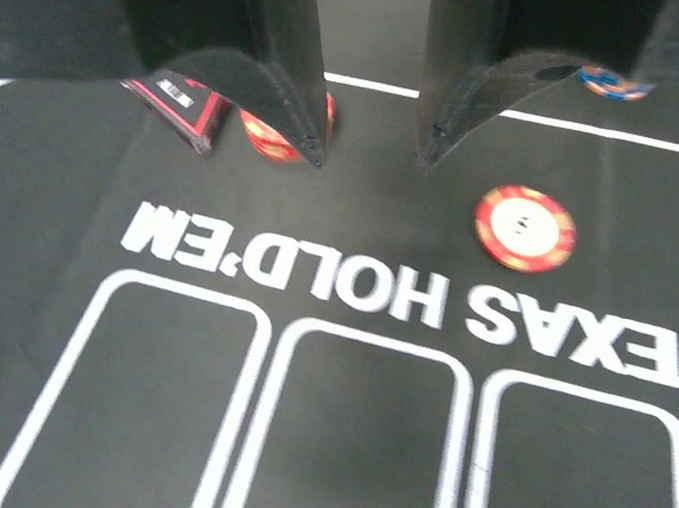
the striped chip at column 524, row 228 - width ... 4 cm
